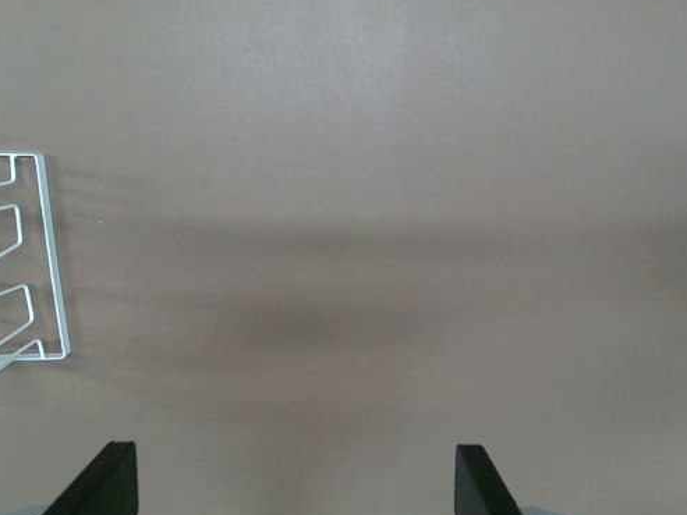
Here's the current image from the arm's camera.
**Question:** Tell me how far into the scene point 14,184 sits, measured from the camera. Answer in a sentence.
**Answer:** In this image, the depth of point 14,184 is roughly 22.0 in.

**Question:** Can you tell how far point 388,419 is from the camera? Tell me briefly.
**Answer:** The camera is separated from point 388,419 by 25.1 in.

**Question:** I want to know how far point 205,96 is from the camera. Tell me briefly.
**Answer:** The distance from the camera to point 205,96 is 21.4 in.

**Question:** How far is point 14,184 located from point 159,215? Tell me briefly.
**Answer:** From point 14,184 to point 159,215 it is 6.1 in.

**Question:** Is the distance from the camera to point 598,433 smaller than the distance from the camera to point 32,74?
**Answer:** no

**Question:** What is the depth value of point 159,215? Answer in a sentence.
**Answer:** The distance between the camera and point 159,215 comes out to 22.6 in.

